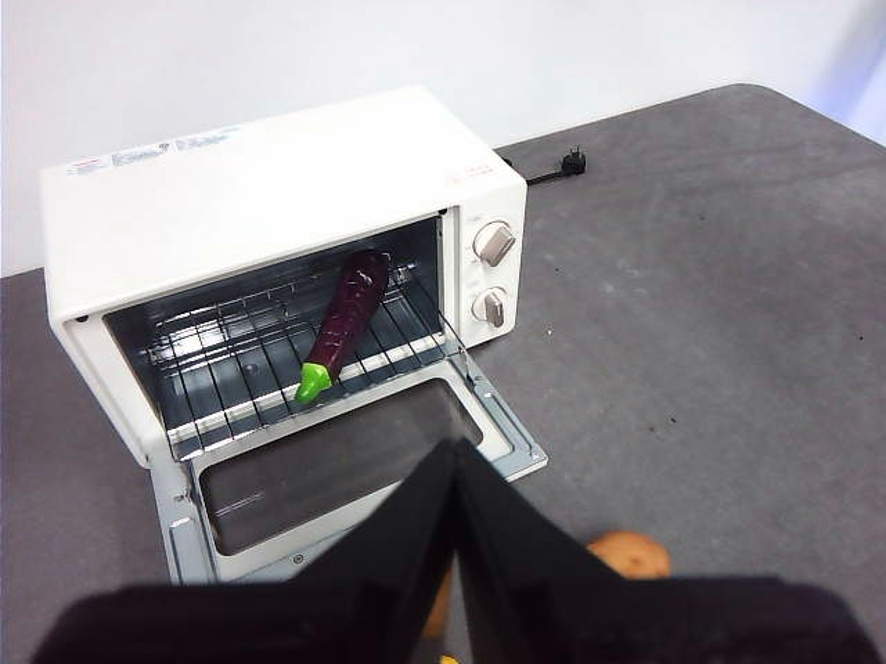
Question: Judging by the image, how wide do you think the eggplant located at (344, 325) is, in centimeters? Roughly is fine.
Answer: About 3 cm

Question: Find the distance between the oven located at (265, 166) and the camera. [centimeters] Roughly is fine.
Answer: About 53 cm

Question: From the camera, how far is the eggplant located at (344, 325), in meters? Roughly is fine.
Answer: About 0.53 m

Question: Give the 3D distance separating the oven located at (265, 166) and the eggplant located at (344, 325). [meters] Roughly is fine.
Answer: About 0.15 m

